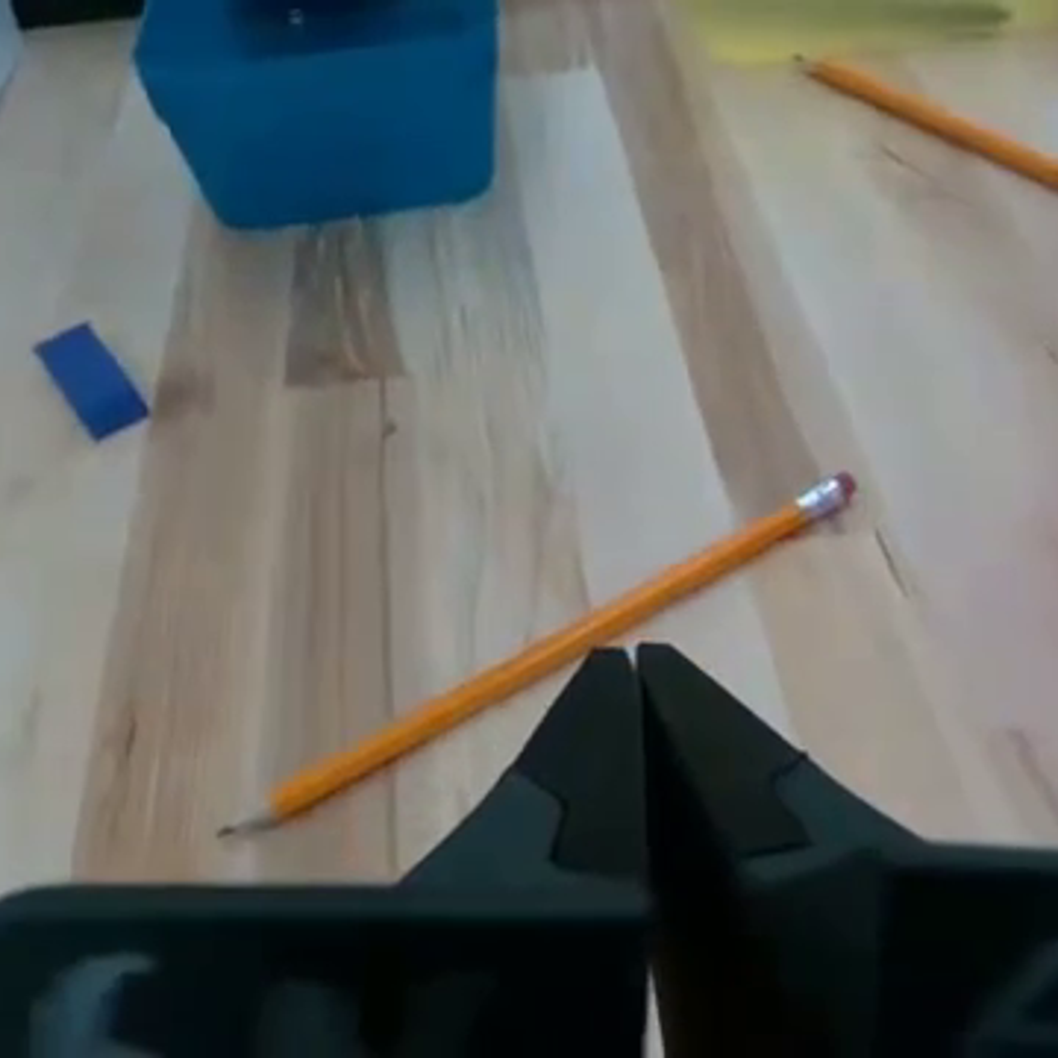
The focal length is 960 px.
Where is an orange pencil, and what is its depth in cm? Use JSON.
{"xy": [730, 553], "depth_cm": 25.9}
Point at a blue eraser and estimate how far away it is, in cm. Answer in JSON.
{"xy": [92, 380], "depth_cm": 31.2}
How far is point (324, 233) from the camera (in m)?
0.364
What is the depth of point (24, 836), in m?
0.228
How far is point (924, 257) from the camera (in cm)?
33.3
